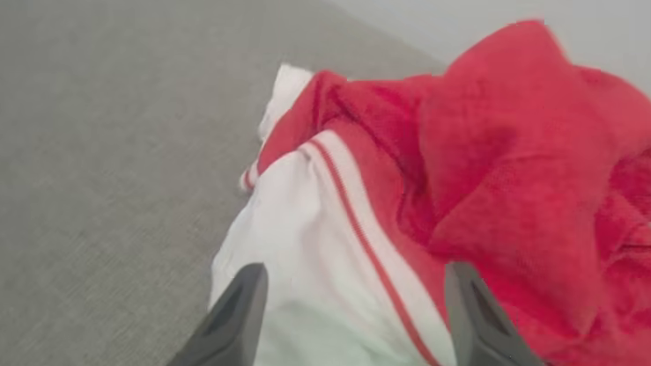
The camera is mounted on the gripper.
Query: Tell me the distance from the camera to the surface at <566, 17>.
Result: Approximately 0.429 metres.
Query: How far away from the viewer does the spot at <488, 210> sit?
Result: Approximately 0.138 metres.
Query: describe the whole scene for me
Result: A crumpled pile of red and white fabric lies on a grey surface, with a red stripe running along the white part. Two dark gripper fingertips reach in from the bottom edge, and there's a paler area in the top right corner.
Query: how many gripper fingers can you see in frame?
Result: Two gripper fingers are visible, both at the bottom edge.
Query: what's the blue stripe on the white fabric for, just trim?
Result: The stripe on the white fabric is red, not blue, and it looks like trim.
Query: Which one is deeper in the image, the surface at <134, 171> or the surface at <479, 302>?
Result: The surface at <134, 171>.
